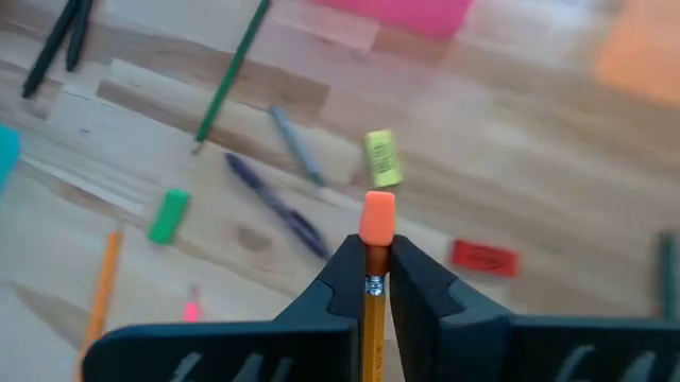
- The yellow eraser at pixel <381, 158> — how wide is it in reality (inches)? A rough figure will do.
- about 1 inch
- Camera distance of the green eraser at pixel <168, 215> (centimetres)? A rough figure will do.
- about 31 centimetres
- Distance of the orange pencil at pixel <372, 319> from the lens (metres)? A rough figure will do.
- about 0.10 metres
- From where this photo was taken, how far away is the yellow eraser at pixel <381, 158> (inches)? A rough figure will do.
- about 12 inches
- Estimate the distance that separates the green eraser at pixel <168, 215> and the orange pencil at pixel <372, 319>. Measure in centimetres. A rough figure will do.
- about 27 centimetres
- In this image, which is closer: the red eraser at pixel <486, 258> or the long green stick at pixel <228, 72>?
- the red eraser
